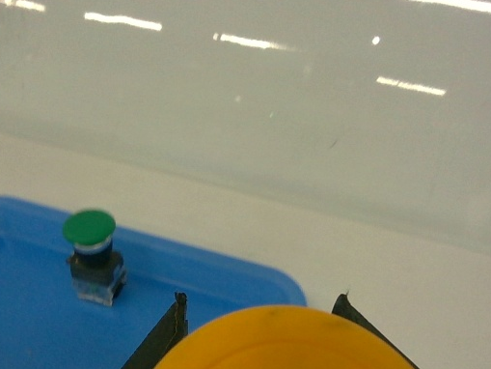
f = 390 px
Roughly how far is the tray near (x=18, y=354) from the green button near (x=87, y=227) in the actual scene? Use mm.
105 millimetres
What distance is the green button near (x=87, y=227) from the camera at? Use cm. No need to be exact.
28 centimetres
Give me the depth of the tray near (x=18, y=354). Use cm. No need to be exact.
28 centimetres
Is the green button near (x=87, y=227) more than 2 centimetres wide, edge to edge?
yes
